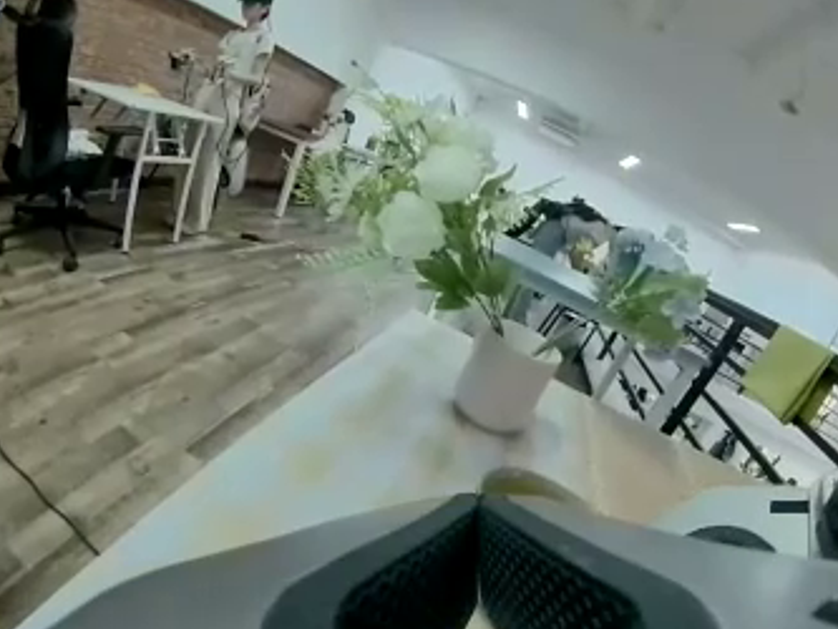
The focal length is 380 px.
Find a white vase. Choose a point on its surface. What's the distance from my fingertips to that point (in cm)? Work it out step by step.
Where the fingertips would meet: pixel (494, 489), depth ≈ 11.0 cm
White vase: pixel (502, 383), depth ≈ 34.5 cm
Forward = object depth − fingertip depth = 34.5 − 11.0 = 23.5 cm
Right of the fingertips ≈ 2.3 cm
Down from the fingertips ≈ 1.0 cm
Distance = √(forward² + right² + down²) = √(23.5² + 2.3² + 1.0²) = 23.6 cm
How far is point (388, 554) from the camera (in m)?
0.07
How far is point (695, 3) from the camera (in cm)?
250.4
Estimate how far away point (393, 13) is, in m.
3.56
